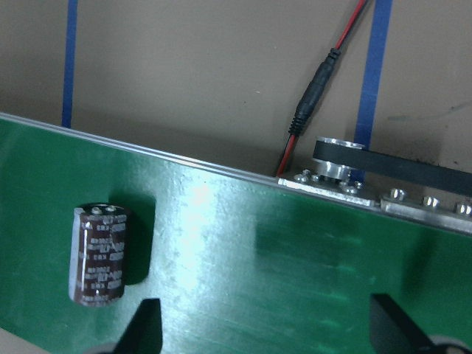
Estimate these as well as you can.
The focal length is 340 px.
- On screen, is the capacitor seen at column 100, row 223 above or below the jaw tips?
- Above
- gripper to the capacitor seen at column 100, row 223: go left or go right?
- Left
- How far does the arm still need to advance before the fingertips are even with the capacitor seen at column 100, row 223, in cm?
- 2.6 centimeters
